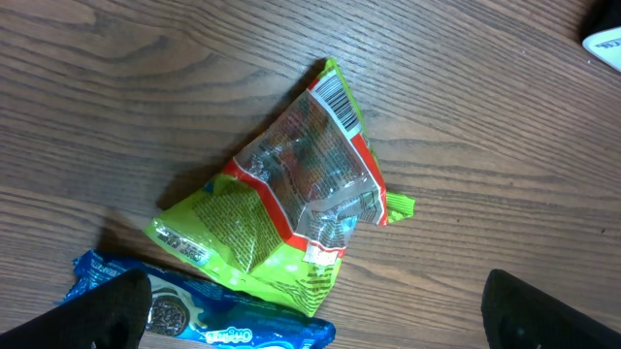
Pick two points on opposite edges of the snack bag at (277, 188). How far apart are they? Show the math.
Real size: about 10.7 cm
Edges: (242, 150), (340, 257)
Size in the image = sqrt((340 - 242)^2 + (257 - 150)^2) = 145 px
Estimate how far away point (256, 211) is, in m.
0.203
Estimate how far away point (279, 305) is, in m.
0.251
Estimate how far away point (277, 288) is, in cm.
23.3
